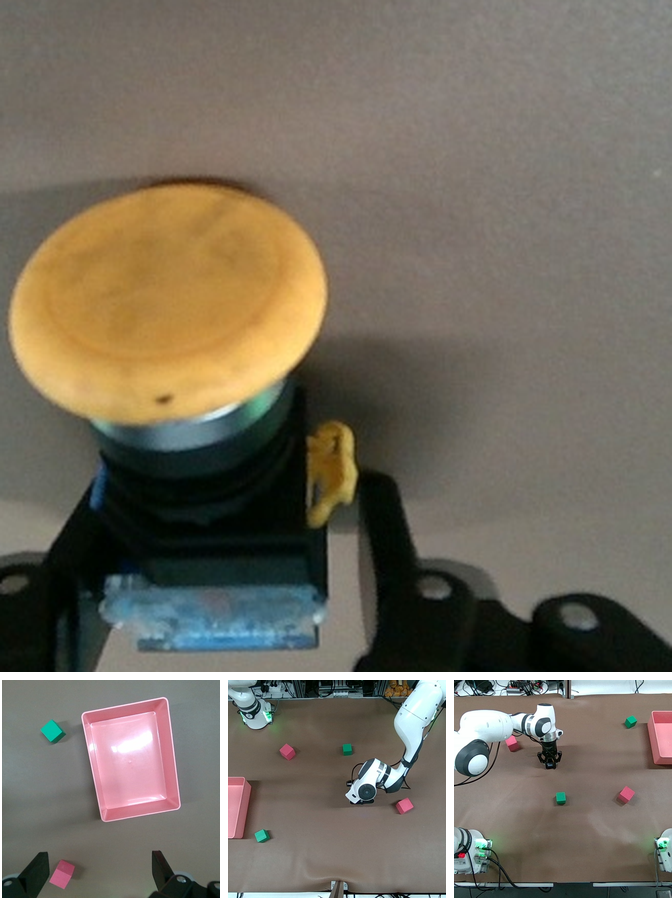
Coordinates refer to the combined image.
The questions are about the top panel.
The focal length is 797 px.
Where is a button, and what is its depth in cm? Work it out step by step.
Location: (169, 304)
Endpoints: (13, 352), (317, 256)
Apparent span = √((317 - 13)² + (352 - 256)²) = 319 px
Actual span ≈ 3.7 cm
Distance = focal length × actual span / apparent span = 797 × 3.7 / 319 = 9.2 cm
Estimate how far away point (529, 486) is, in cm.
14.7
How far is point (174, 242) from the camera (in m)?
0.097
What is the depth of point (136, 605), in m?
0.122
